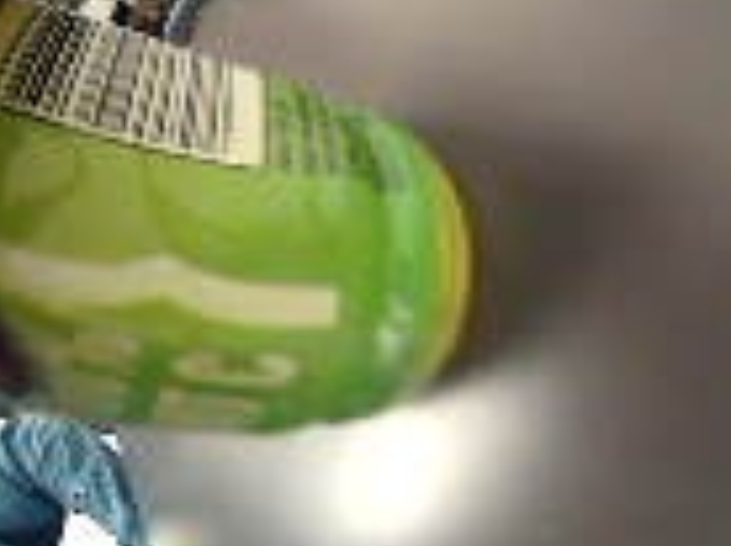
The actual distance between the spot at [558, 39] and the spot at [368, 453] is close to 115 mm.
The spot at [659, 71] has a depth from the camera of 48 mm.
Of the spot at [452, 39] and the spot at [558, 39], nearest the camera position is the spot at [558, 39].
Comparing the spot at [458, 384] and the spot at [368, 453], the more distant object is the spot at [368, 453].
